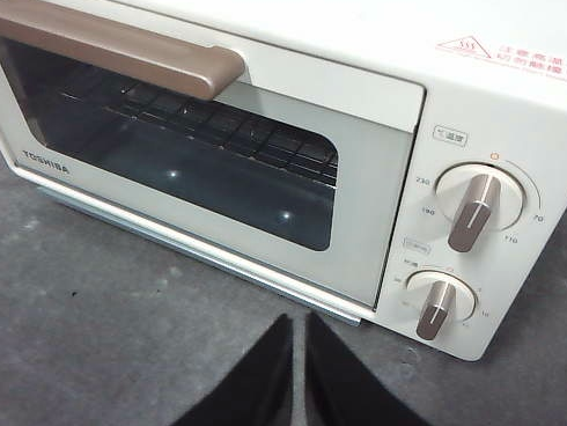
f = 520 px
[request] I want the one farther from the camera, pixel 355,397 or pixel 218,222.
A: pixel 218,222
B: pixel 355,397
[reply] A
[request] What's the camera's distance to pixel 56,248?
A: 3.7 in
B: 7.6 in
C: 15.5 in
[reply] C
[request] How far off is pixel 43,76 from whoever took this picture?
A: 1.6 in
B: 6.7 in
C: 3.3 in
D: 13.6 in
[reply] D
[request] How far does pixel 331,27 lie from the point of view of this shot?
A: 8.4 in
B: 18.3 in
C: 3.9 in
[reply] A
